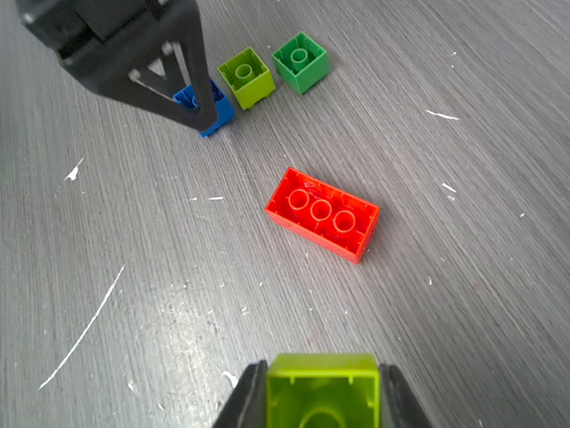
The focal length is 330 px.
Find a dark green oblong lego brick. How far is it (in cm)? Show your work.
Pixel: (302, 59)
Opposite edges: (286, 43), (318, 81)
Size in the image = sqrt((318 - 286)**2 + (81 - 43)**2) = 50 px
Real size ~ 3.9 cm
Depth = focal length * real size / size in the image = 330 * 3.9 / 50 = 25.7 cm
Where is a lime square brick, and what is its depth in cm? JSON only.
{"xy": [324, 407], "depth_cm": 8.4}
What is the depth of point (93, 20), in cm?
15.4
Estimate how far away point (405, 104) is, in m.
0.247
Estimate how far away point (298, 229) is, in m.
0.199
